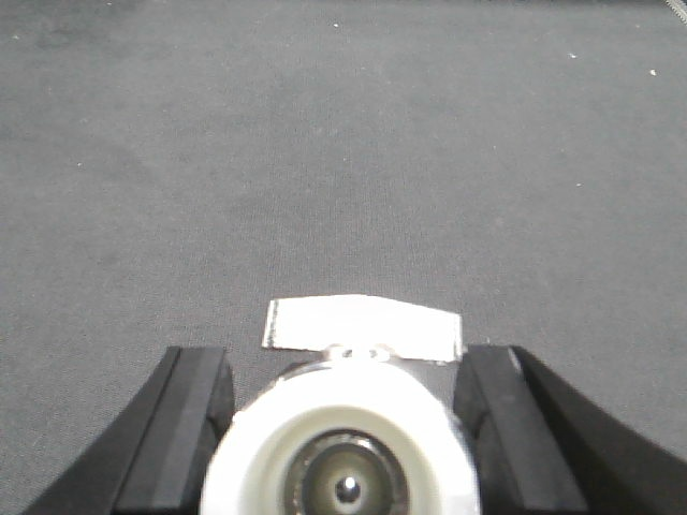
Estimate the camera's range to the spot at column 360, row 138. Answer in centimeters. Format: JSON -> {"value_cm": 58.7}
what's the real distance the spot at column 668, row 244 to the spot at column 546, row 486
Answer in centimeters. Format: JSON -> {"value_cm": 50.0}
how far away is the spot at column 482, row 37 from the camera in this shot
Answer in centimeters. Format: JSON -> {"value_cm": 75.3}
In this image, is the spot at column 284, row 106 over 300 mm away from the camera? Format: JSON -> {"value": true}
